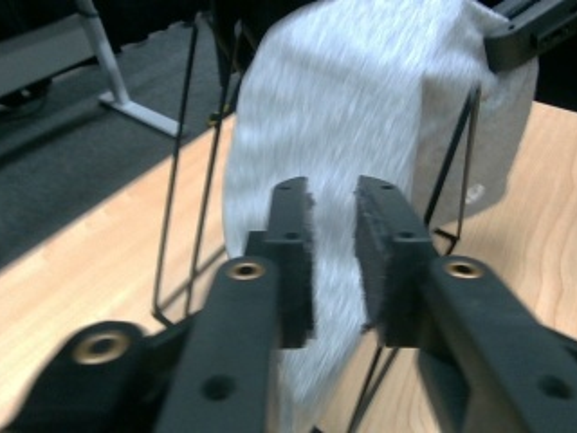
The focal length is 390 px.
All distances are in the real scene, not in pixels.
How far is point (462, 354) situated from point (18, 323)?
0.325 meters

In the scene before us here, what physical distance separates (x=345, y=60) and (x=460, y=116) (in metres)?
0.066

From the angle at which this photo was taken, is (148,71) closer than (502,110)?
No

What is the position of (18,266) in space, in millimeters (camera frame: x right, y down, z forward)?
(-219, 41, 326)

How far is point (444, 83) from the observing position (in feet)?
0.602

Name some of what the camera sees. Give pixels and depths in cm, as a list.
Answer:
- cloth (347, 100): 18.7 cm

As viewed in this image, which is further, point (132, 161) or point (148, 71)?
point (148, 71)

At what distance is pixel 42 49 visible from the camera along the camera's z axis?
1389 millimetres

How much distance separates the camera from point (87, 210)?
129.3cm

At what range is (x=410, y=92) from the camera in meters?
0.176

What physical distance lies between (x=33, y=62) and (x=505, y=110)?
1616 millimetres

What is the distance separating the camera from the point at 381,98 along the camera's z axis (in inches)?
7.14

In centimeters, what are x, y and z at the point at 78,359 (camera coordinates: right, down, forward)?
(-3.1, 2.2, 6.0)

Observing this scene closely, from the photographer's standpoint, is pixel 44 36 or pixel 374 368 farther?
pixel 44 36

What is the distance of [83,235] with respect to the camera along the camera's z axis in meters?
0.348

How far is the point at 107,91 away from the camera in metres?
1.830

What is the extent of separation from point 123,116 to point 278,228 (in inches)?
70.36

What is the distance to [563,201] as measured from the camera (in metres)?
0.353
